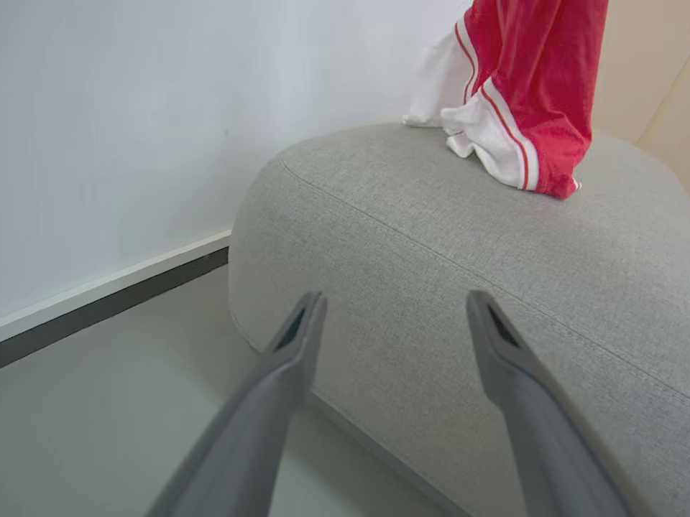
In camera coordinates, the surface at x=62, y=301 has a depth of 48.8 centimeters.
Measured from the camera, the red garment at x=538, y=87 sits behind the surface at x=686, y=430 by 12.1 centimeters.
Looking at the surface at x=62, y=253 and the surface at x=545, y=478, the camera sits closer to the surface at x=545, y=478.
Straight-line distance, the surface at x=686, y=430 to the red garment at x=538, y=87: 31.3 centimeters.
